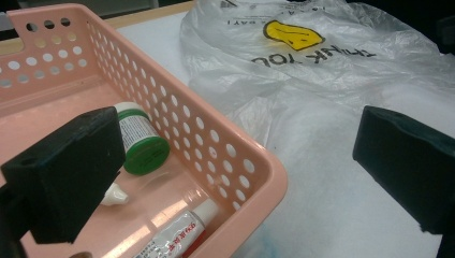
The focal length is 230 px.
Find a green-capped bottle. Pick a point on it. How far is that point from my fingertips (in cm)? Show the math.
Where the fingertips would meet: pixel (237, 119), depth ≈ 10.8 cm
Green-capped bottle: pixel (141, 145), depth ≈ 17.9 cm
Ahead = object depth - fingertip depth = 17.9 - 10.8 = 7.1 cm
Right of the fingertips ≈ -7.1 cm
Down from the fingertips ≈ 1.7 cm
Distance = √(ahead² + right² + down²) = √(7.1² + (-7.1)² + 1.7²) = 10.2 cm
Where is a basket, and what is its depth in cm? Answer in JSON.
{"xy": [225, 145], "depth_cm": 14.4}
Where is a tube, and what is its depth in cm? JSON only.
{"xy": [177, 237], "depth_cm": 15.2}
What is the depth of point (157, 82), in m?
0.179
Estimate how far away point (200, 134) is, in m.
0.162
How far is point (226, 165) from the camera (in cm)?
15.2
